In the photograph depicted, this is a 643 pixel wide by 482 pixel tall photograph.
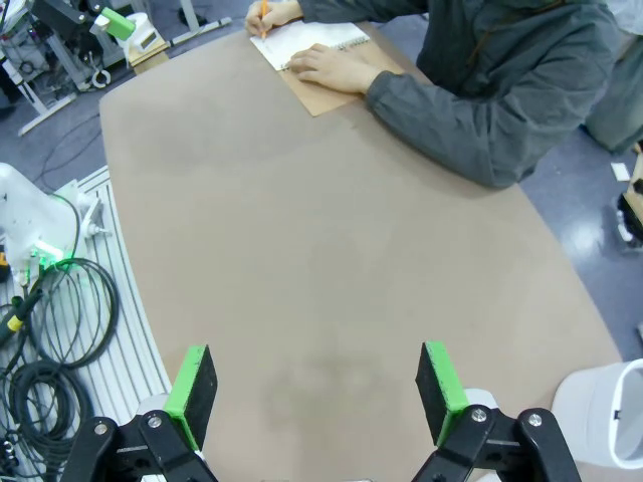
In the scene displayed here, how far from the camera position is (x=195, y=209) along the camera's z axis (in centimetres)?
52.5

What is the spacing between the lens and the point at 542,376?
0.420 meters

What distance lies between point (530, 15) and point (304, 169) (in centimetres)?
44.4

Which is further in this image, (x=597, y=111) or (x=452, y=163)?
(x=597, y=111)

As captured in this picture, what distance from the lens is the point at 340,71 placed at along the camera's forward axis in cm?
57.2

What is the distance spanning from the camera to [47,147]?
5.453 ft

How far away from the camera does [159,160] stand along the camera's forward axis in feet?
1.844

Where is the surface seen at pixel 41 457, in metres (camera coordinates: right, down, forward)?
(-0.546, 0.407, 0.471)

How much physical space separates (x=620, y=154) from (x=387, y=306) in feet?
7.123

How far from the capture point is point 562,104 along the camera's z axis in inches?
16.09

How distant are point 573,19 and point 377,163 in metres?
0.393

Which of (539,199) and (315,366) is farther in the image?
(539,199)

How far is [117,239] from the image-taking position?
0.664 metres

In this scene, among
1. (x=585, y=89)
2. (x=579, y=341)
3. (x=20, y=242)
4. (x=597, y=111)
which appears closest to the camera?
(x=585, y=89)

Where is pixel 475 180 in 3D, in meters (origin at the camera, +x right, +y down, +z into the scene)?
(0.234, -0.104, 0.516)

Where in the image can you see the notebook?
[307, 45]

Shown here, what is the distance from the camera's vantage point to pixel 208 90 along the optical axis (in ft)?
2.026

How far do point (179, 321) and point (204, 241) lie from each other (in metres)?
0.120
